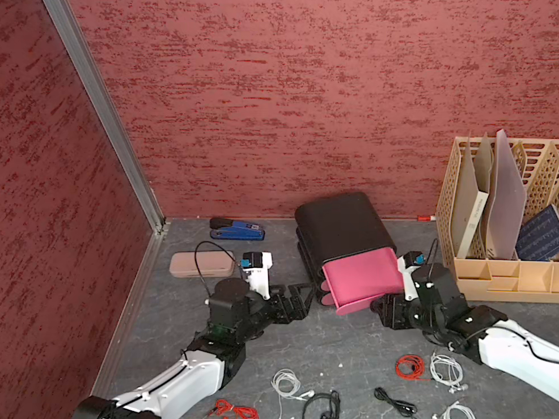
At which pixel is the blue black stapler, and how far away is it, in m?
(228, 228), 1.175 m
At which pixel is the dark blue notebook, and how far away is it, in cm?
(542, 236), 103.9 cm
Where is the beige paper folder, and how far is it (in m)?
(475, 184), 0.880 m
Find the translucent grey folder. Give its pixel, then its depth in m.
(505, 212), 1.045 m
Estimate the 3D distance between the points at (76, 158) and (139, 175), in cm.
23.1
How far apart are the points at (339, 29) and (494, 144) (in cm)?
46.1
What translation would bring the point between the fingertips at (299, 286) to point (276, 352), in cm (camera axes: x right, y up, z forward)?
-6.3, -16.2, 10.2
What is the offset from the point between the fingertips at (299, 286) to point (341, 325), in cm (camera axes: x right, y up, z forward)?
9.0, -10.5, 14.7
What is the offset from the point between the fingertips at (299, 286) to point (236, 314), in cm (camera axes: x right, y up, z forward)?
-8.7, -3.5, -18.2
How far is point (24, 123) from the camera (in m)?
0.741
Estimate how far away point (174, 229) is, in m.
1.218
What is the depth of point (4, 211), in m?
0.695
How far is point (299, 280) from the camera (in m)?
1.100
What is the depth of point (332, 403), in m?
0.886
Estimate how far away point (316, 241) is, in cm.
97.2
